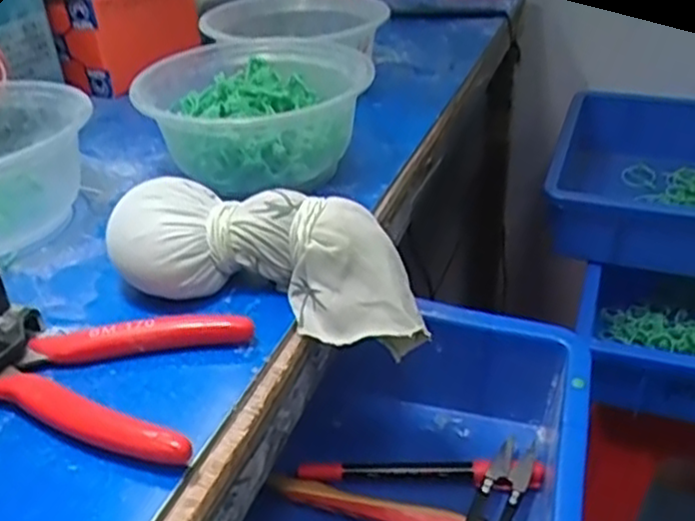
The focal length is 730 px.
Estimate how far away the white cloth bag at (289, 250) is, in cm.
33.0
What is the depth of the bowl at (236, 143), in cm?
43.6
